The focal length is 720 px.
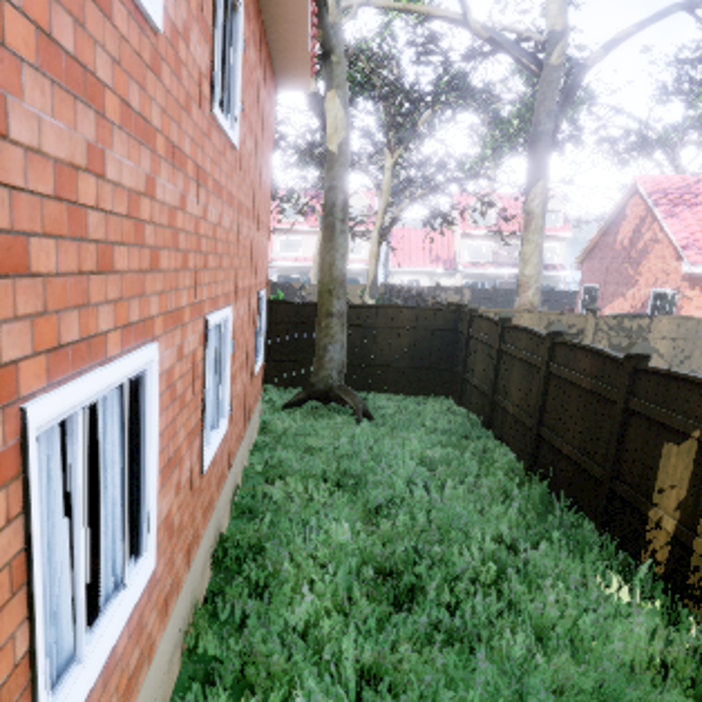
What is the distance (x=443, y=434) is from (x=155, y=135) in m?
11.7

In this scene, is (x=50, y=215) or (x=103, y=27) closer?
(x=50, y=215)

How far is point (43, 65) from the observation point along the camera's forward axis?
2.29 meters

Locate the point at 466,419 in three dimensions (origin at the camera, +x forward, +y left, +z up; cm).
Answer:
(1639, -239, -159)

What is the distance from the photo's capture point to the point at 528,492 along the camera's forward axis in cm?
1164

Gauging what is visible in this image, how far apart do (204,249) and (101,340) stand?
301cm

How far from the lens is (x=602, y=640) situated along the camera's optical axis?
6.85 metres

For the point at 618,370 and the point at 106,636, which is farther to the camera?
the point at 618,370

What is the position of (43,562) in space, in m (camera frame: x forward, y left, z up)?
(2.70, 1.27, -0.87)

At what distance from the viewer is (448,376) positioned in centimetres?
1999

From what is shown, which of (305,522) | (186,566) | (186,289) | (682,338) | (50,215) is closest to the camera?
(50,215)

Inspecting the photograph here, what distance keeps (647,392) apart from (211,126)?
580 centimetres

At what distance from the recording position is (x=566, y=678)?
5.83 m

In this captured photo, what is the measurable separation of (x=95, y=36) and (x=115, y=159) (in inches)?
19.5

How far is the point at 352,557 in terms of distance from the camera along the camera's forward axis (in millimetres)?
7494

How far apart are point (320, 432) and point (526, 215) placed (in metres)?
15.1

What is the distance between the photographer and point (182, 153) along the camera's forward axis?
476 cm

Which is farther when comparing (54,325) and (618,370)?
(618,370)

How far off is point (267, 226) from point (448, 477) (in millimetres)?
5554

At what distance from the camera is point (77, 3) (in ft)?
8.58

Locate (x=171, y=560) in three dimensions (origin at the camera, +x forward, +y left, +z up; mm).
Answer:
(4892, 1301, -1515)

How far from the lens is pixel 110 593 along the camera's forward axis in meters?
3.55

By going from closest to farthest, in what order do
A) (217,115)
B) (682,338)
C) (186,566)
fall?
(186,566) → (217,115) → (682,338)
